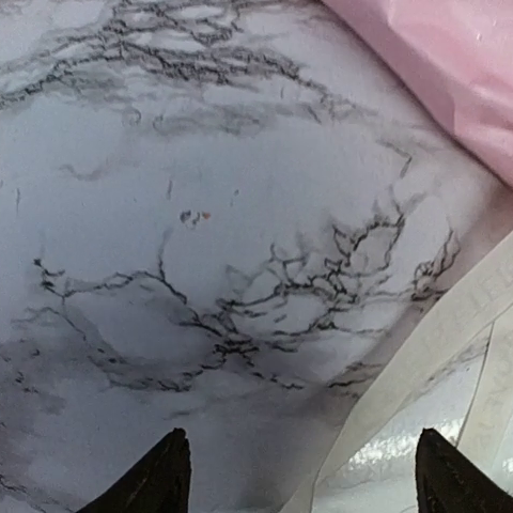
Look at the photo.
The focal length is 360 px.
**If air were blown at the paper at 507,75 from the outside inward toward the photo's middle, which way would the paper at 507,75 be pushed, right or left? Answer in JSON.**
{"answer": "left"}

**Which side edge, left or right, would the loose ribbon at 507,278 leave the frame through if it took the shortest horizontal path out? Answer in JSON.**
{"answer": "right"}

